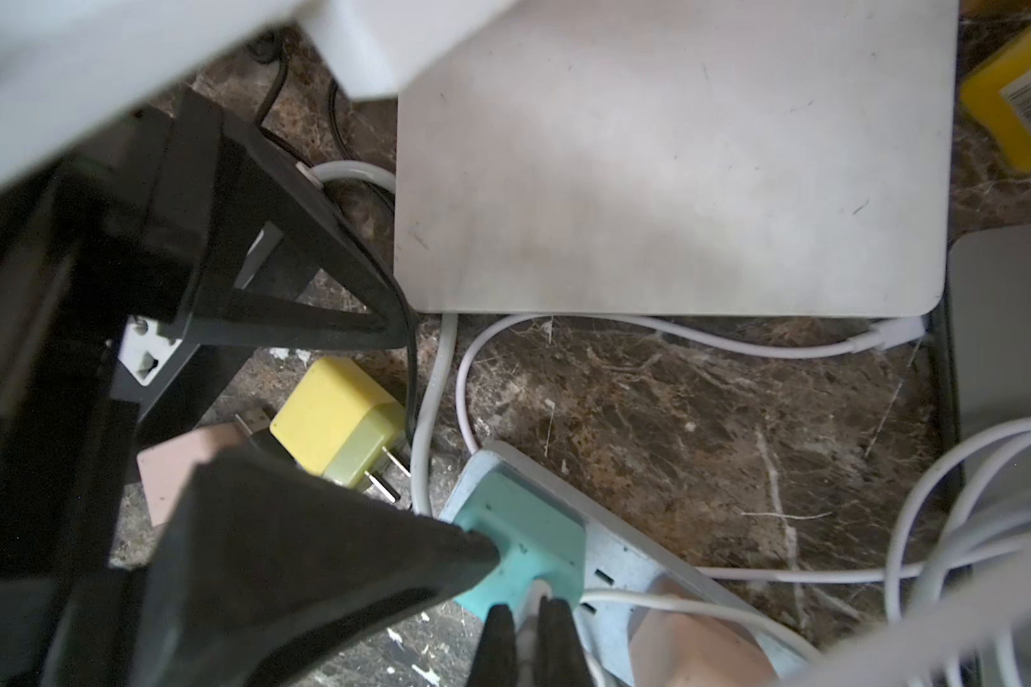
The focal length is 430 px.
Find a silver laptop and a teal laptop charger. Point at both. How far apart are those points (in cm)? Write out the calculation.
Silver laptop: pixel (673, 152), depth ≈ 16.8 cm
Teal laptop charger: pixel (528, 537), depth ≈ 11.7 cm
Gap in the image plane ≈ 13.5 cm
Depth gap = 16.8 - 11.7 = 5.1 cm
Total distance = √(gap in the image plane² + depth gap²) = √(13.5² + 5.1²) = 14.4 cm
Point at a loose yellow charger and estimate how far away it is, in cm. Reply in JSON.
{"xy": [336, 425], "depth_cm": 17.6}
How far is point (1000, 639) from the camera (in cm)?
15.9
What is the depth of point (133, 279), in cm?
7.9
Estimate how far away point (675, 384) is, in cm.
18.5
